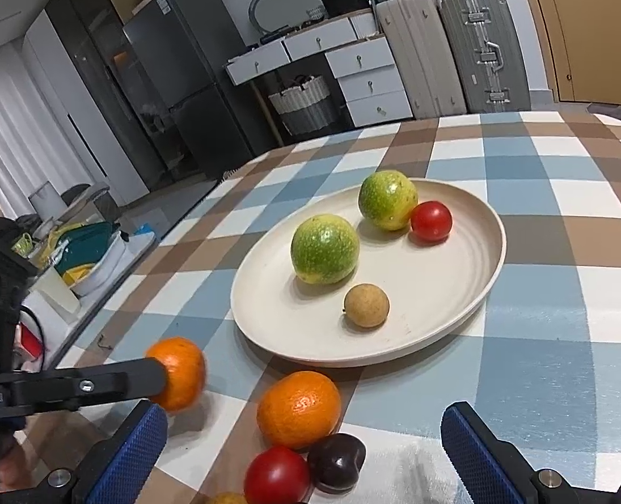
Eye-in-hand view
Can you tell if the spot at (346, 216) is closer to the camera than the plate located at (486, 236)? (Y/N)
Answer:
N
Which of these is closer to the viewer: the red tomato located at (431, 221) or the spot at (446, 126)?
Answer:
the red tomato located at (431, 221)
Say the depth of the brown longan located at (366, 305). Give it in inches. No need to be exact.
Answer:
8 inches
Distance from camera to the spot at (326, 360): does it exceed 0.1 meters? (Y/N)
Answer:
Y
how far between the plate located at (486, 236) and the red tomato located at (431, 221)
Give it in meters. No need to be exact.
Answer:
0.04 meters
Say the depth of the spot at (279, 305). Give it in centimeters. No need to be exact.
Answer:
26 centimeters
